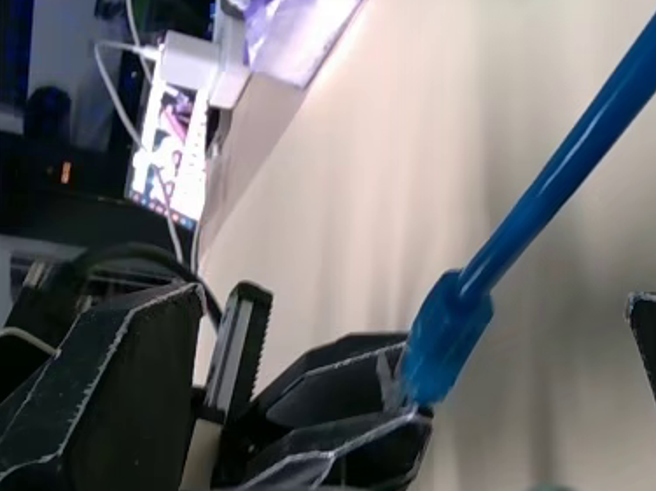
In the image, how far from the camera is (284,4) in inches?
16.34

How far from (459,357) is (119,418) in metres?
0.049

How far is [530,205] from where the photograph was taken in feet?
0.265

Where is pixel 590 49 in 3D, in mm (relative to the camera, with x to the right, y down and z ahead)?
(79, -59, 206)

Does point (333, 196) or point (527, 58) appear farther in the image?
point (333, 196)

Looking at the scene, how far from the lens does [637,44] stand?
0.074 meters

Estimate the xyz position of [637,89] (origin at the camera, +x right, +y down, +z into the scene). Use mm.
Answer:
(33, -16, 72)

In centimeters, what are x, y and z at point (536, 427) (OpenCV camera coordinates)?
(5.9, 5.2, 19.1)

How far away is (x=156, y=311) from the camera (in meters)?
0.085

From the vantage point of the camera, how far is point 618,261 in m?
0.174

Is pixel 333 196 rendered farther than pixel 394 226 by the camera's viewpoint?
Yes

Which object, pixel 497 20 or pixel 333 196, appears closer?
pixel 497 20

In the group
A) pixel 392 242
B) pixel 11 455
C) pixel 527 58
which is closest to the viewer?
pixel 11 455

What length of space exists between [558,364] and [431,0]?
0.201m

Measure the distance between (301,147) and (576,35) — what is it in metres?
0.299

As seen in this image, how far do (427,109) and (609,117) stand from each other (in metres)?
0.235

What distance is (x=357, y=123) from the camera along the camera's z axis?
1.289 feet

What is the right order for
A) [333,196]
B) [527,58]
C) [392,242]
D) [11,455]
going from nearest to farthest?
[11,455] → [527,58] → [392,242] → [333,196]

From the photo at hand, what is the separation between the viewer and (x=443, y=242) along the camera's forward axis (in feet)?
0.877

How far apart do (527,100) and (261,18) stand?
0.790ft

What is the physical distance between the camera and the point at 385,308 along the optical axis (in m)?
0.305

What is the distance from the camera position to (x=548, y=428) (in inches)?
7.30

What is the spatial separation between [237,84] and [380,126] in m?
0.375
